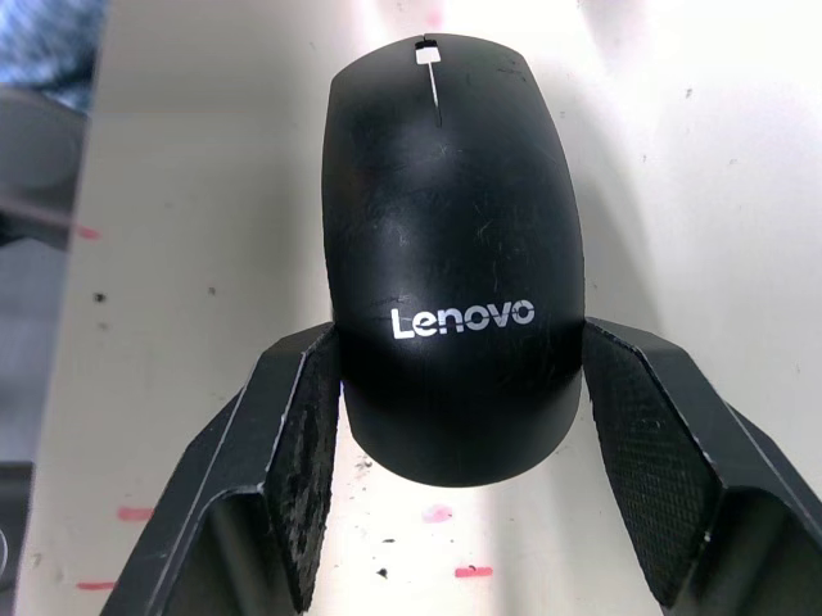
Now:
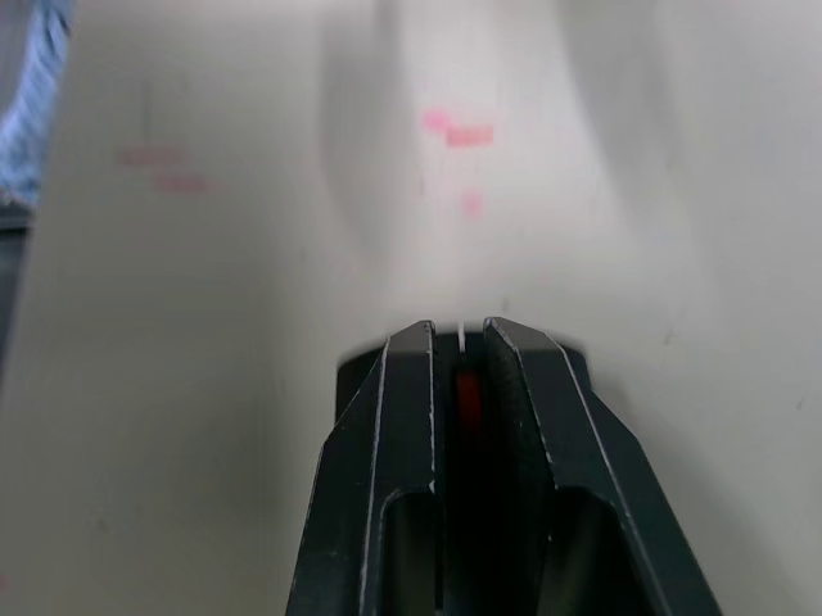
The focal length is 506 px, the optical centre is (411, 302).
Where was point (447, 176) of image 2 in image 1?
out of view
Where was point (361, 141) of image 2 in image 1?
out of view
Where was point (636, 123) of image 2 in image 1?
out of view
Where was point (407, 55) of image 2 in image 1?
out of view
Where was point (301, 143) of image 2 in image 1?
out of view
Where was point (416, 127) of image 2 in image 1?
out of view
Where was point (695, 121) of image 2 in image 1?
out of view
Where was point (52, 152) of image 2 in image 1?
out of view
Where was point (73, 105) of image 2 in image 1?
out of view
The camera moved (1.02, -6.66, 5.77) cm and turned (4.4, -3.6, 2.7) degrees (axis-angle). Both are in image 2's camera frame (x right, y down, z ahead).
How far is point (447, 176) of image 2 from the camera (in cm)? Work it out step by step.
Same point in image 1: out of view, so can't triangulate
Estimated depth ≈ 13.7 cm
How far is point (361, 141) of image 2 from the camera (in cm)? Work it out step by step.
Same point in image 1: out of view, so can't triangulate
Estimated depth ≈ 14.1 cm
